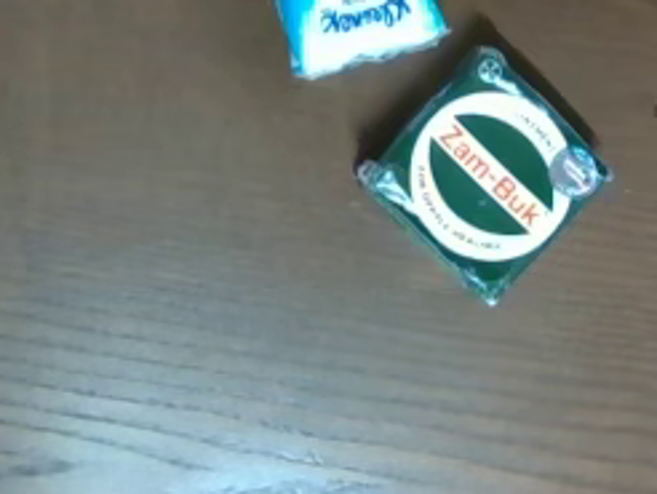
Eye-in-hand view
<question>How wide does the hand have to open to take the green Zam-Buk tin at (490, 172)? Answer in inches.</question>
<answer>2.4 in</answer>
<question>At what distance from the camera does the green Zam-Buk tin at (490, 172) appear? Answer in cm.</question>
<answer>29.1 cm</answer>
